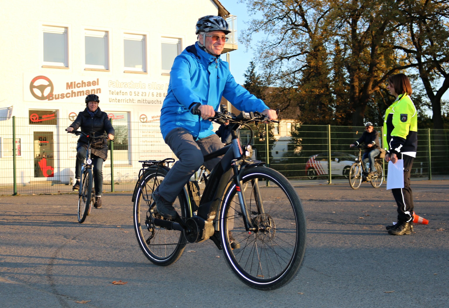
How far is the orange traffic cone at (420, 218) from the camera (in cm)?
648.4
